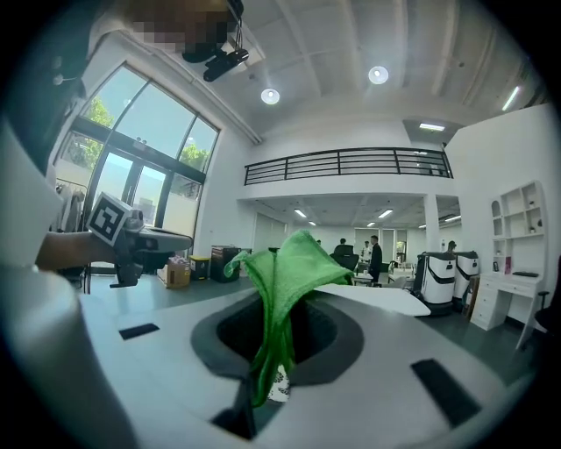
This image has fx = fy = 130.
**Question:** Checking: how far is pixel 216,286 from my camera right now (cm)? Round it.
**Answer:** 255 cm.

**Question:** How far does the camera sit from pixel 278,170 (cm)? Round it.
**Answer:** About 372 cm.

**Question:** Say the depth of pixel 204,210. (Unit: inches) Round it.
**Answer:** Roughly 123 in.

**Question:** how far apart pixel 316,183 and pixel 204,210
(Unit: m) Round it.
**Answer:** Estimated: 2.88 m.

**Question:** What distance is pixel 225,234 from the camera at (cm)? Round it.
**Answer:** That's 376 cm.

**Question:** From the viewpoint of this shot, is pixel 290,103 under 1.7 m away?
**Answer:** Nope.

